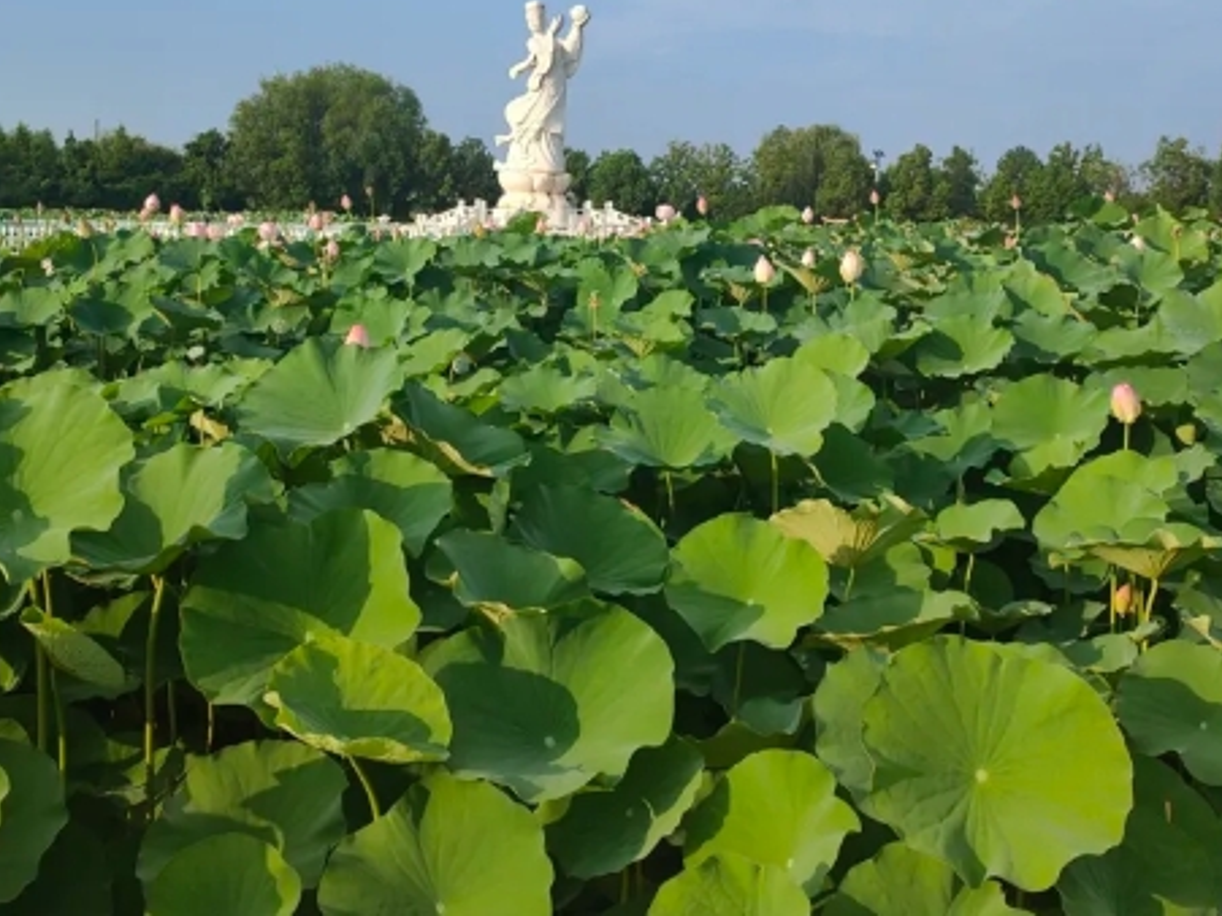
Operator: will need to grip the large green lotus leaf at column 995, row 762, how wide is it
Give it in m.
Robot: 0.50
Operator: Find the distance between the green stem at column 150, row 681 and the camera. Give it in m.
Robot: 3.22
